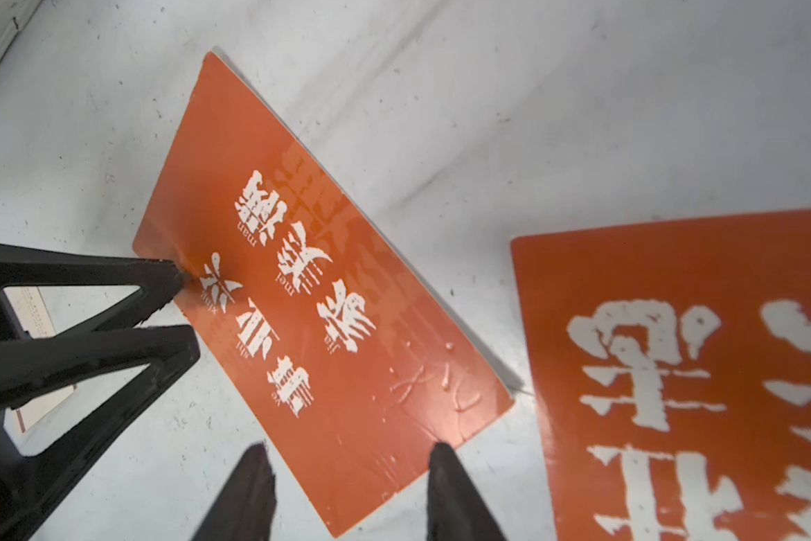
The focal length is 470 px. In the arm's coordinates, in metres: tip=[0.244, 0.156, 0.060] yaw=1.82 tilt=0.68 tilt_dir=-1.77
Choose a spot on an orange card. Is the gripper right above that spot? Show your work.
Orange card: pixel (355, 368)
Spot straight below the gripper: (447, 368)
Error right in the picture ≈ -0.032 m
Error up in the picture ≈ -0.011 m
Picture right, in the arm's axes = (cos(yaw), sin(yaw)) = (cos(1.82), sin(1.82)) = (-0.247, 0.969)
Picture up, in the arm's axes = (-sin(yaw), cos(yaw)) = (-0.969, -0.247)
Move = error right × picture right + error up × picture up = -0.032 × (-0.247, 0.969) + (-0.011) × (-0.969, -0.247) = (0.019, -0.028) m
New position = tip + move = (0.244, 0.156) + (0.019, -0.028) = (0.263, 0.128) m
Length of the move = √(0.019² + (-0.028)²) = 0.034 m
Lined up (within 0.02 m)? 0.034 ≥ 0.02, so no
